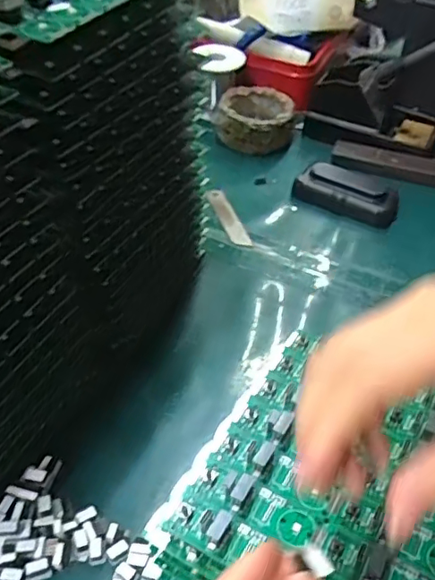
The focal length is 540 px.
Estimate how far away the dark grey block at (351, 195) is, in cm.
57.4
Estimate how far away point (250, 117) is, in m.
0.617
